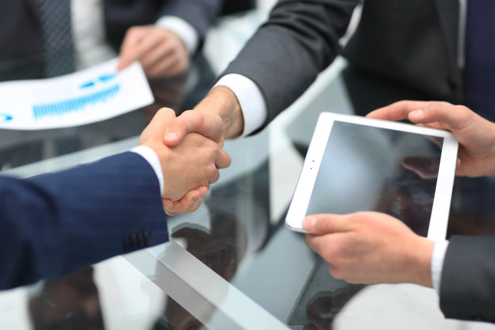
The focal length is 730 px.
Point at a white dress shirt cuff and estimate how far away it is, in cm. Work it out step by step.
Position in the image: (246, 100)
Edges: (232, 73), (260, 127)
Apparent size = sqrt((260 - 232)**2 + (127 - 73)**2) = 61 px
Physical size ~ 8.4 cm
Depth = focal length * physical size / apparent size = 730 * 8.4 / 61 = 100.5 cm
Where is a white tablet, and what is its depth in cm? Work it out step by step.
Position in the image: (377, 172)
Edges: (302, 169), (453, 176)
Apparent size = sqrt((453 - 302)**2 + (176 - 169)**2) = 151 px
Physical size ~ 17.3 cm
Depth = focal length * physical size / apparent size = 730 * 17.3 / 151 = 83.6 cm
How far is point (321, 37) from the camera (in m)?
1.107
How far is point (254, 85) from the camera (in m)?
1.031
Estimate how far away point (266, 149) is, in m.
1.052
